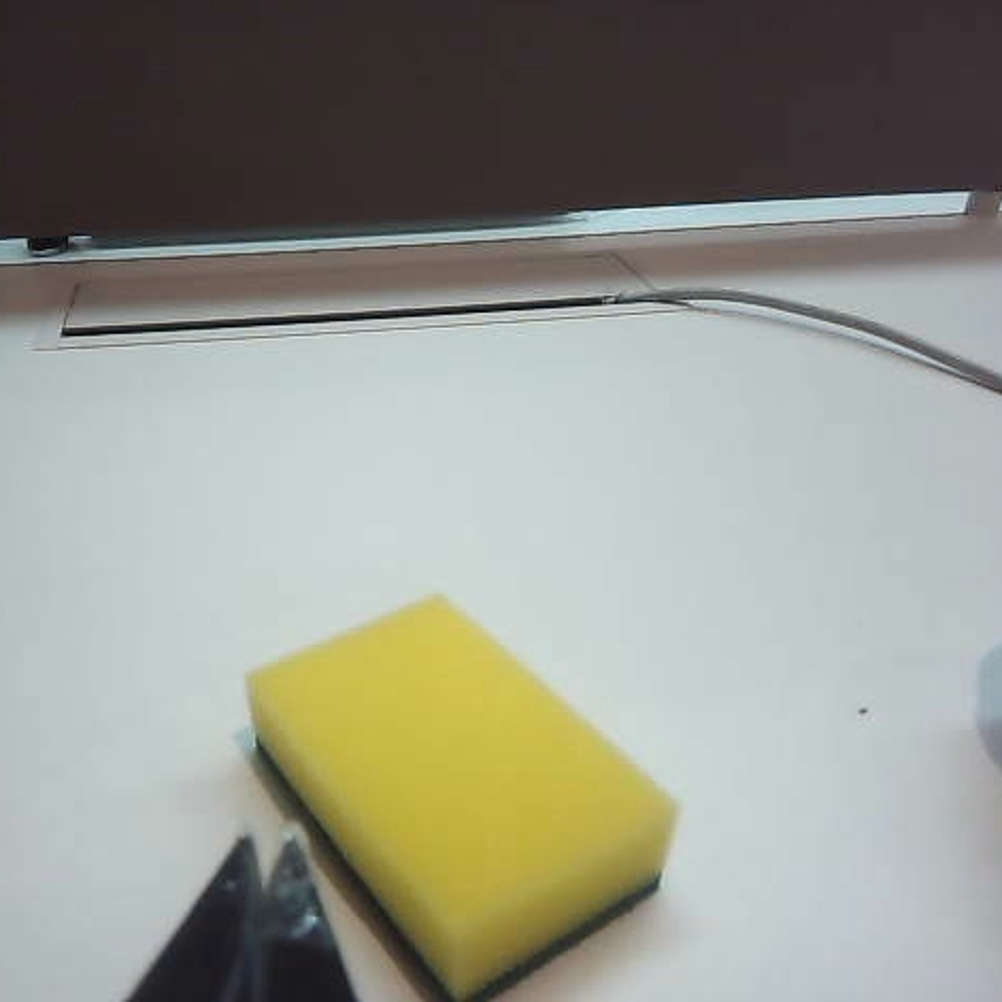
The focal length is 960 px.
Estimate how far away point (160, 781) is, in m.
0.290
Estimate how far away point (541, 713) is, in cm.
27.0
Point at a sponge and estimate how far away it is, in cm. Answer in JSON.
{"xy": [490, 820], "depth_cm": 23.9}
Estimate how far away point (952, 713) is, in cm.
31.1
